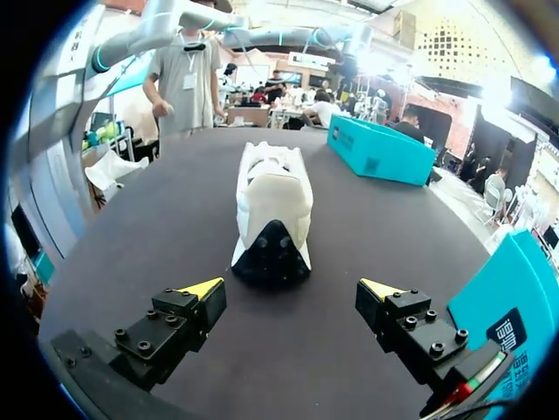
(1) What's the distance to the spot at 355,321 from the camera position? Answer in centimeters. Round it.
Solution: It's 17 cm away.
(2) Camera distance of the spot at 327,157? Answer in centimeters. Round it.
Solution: It's roughly 60 cm from the lens.
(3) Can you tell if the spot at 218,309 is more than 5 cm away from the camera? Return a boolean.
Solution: True
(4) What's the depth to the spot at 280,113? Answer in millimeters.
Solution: 2391 mm, roughly.
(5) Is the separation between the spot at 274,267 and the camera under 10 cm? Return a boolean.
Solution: False
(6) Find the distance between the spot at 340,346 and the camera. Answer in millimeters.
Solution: The camera is 143 mm from the spot at 340,346.
